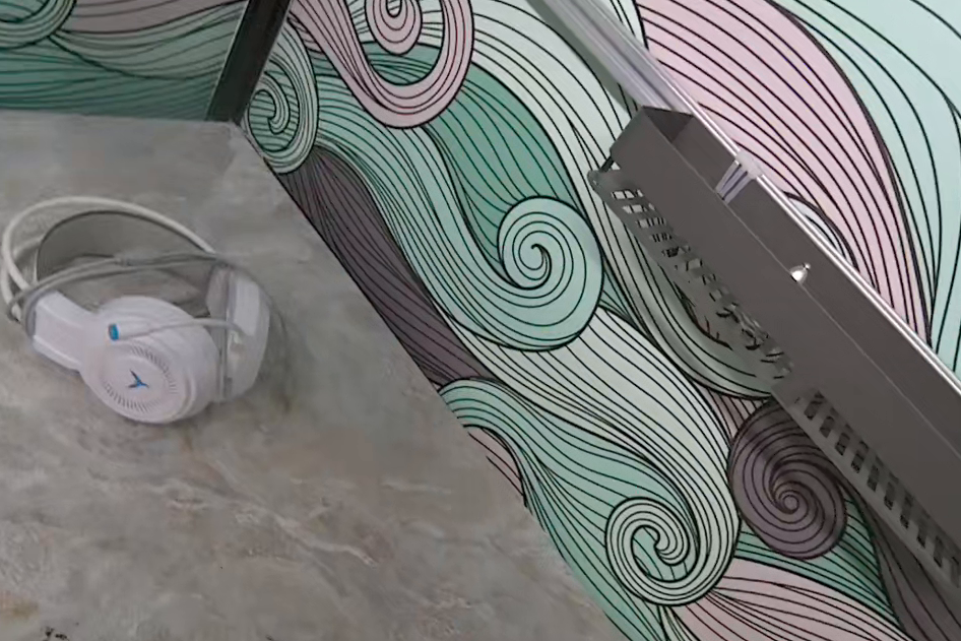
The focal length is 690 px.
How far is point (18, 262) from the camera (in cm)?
54.4
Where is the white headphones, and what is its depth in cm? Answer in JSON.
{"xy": [166, 362], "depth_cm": 49.9}
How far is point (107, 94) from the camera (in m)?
0.785
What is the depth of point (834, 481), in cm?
60.0
